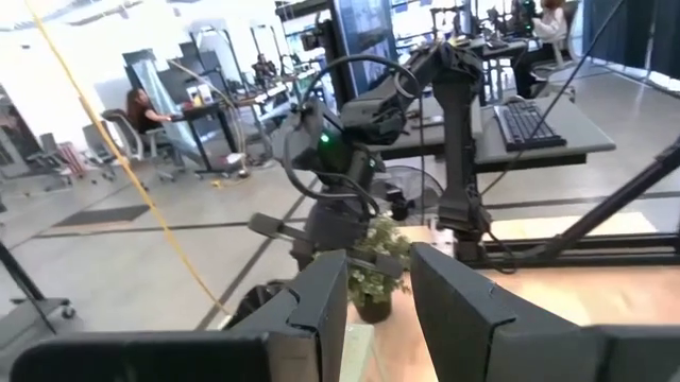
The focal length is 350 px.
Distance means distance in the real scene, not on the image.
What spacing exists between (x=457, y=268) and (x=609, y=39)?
5.38 metres

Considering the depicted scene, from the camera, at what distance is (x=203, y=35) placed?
439.0 centimetres

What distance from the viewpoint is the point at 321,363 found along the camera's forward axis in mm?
62

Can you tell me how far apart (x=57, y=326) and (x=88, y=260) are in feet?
3.13

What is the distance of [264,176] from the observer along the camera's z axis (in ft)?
13.34

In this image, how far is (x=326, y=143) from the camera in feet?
1.19

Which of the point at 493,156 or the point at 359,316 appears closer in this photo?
the point at 359,316

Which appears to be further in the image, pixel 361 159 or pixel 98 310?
pixel 98 310

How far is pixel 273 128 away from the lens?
4.91 metres

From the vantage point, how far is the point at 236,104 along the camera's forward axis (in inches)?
170.12

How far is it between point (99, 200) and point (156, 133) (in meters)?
1.28

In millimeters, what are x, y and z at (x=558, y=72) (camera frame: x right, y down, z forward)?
(2189, -1239, 3463)

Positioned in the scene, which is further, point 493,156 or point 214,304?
point 214,304

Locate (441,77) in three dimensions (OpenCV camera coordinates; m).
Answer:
(0.161, -0.191, 0.561)

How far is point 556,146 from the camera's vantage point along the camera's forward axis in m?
0.94

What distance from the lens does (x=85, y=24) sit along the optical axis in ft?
14.13

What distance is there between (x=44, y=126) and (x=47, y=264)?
263.9cm
